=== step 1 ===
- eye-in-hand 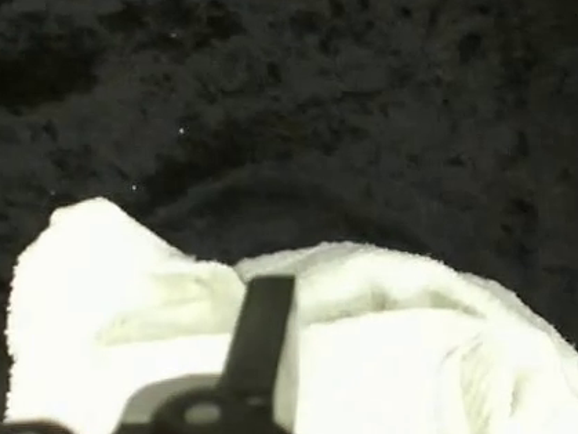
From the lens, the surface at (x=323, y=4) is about 14 inches away.
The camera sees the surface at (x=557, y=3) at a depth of 14 inches.
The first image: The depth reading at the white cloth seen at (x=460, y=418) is 14 inches.
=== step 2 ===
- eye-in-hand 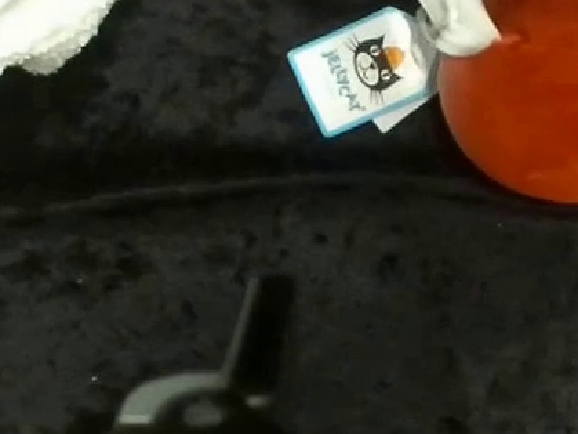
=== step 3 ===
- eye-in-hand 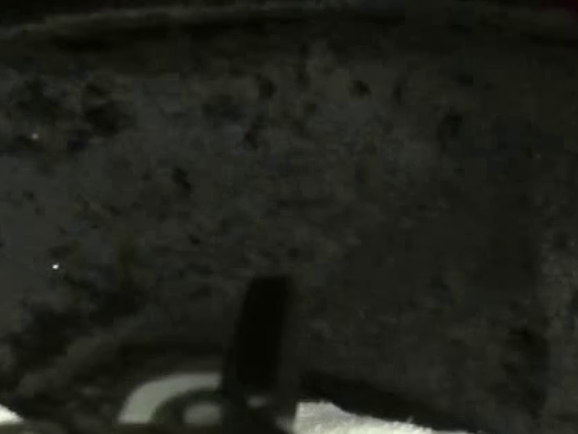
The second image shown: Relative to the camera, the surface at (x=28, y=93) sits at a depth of 14 inches.
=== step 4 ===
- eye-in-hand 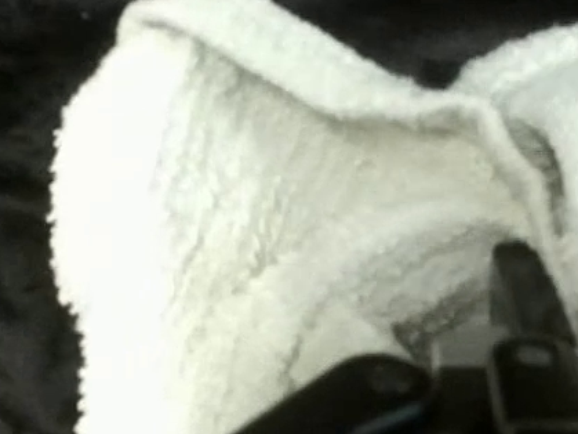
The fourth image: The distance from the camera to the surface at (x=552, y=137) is 6 inches.
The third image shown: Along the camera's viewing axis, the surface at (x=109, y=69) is 10 inches out.
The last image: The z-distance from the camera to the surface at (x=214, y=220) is 7 inches.
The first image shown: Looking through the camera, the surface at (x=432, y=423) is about 13 inches away.
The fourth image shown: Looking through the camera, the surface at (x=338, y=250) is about 6 inches away.
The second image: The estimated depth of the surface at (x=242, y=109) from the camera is 14 inches.
